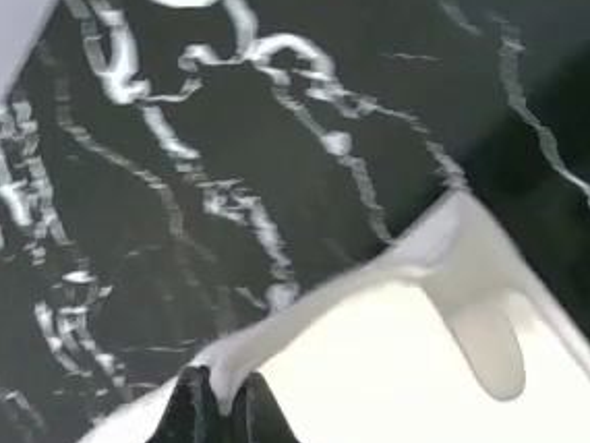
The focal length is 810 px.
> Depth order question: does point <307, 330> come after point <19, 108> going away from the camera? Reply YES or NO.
NO
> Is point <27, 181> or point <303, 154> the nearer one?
Point <303, 154>
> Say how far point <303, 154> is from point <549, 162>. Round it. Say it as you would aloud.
Seven centimetres
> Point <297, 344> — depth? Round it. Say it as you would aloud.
Twenty-seven centimetres
